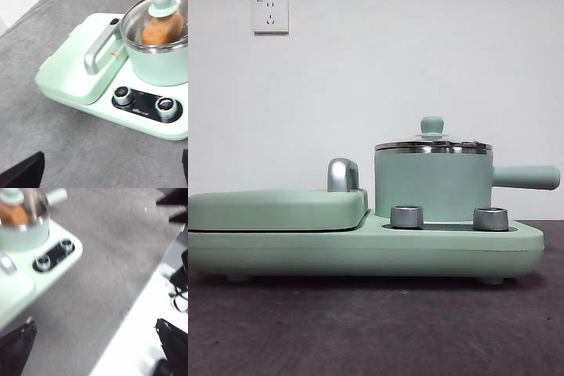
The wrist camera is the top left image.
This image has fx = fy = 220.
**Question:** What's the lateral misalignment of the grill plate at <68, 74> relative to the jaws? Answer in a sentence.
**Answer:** It comes to 93 mm to the left.

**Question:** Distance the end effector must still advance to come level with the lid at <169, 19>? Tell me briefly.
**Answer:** About 287 mm along the axis.

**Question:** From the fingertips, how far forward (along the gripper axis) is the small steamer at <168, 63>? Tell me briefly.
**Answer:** About 248 mm, forward only.

